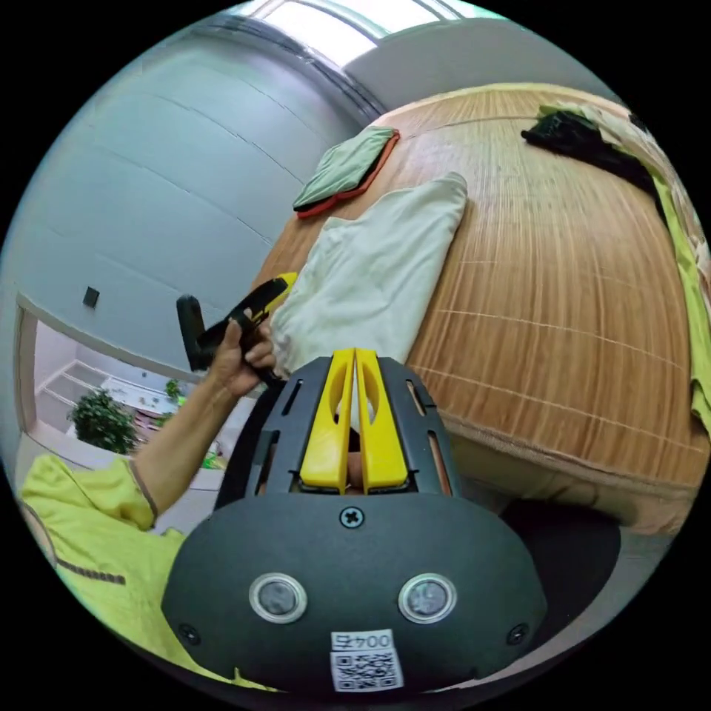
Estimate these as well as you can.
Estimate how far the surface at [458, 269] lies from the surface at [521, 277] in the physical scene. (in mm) Taking depth into account, the surface at [521, 277] and the surface at [458, 269] are 66 millimeters apart.
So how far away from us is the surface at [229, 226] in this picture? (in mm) In this image, the depth of the surface at [229, 226] is roughly 869 millimeters.
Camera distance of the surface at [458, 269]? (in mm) The camera's distance to the surface at [458, 269] comes out to 188 millimeters.
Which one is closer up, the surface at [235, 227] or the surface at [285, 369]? Between the surface at [235, 227] and the surface at [285, 369], the one closer to the camera is the surface at [285, 369].
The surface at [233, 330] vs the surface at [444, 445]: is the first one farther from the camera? yes
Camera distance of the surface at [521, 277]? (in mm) The surface at [521, 277] has a depth from the camera of 143 millimeters.
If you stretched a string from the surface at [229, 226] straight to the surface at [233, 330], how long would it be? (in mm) The direct distance between the surface at [229, 226] and the surface at [233, 330] works out to 1105 millimeters.
